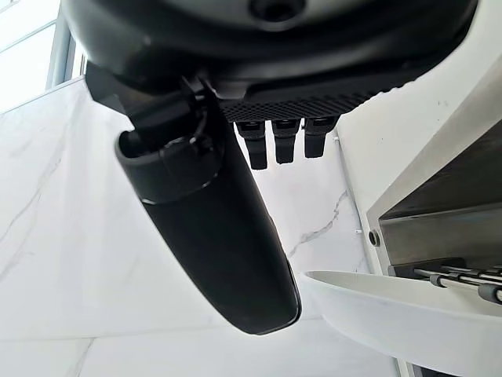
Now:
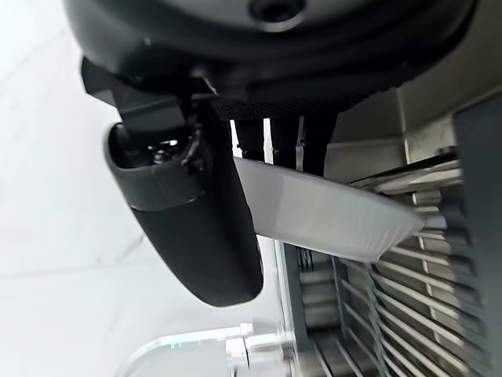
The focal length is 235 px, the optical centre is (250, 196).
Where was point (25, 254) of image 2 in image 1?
[151, 316]
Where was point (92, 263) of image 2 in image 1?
[204, 326]
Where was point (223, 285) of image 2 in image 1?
on the gripper
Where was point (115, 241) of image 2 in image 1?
hidden
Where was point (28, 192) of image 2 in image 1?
[154, 260]
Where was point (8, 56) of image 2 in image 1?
hidden
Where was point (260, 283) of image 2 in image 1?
on the gripper
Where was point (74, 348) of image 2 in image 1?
out of view
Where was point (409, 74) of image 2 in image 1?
on the gripper
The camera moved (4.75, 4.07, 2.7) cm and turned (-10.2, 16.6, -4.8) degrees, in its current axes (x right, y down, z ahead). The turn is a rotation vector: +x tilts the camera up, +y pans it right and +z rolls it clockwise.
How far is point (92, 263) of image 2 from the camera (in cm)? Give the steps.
Match in image 1: (204, 326)
Lens distortion: small
Without the rotation = (204, 326) rotated by (10.2, -16.6, 4.8) degrees = (124, 279)
Disparity in x = 124 − 92 = 32 px
Pixels from centre = 124 − 250 = -126 px
Depth = (focal length × move right − pixels from centre × move ahead) / disparity = (235 × 4.75 − (-126) × 2.7) / 32 = (1116.25 − (-340.2)) / 32 = 1456.45 / 32 = 45.5 cm
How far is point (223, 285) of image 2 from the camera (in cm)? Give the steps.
Match in image 1: it moves with the camera, so can't triangulate
Depth by eye ≈ 7.3 cm
